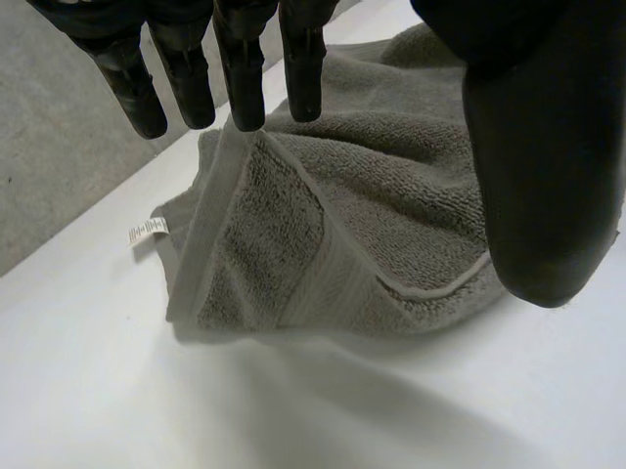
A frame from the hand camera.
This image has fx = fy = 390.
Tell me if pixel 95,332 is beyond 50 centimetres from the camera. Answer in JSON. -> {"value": false}
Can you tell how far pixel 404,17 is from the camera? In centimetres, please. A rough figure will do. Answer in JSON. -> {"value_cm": 70}
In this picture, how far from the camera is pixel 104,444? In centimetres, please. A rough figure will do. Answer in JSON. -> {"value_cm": 25}
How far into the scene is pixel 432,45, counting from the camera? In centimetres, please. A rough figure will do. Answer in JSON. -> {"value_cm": 41}
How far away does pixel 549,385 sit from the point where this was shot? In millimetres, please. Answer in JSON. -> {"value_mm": 167}
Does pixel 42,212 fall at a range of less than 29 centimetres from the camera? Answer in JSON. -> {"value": false}
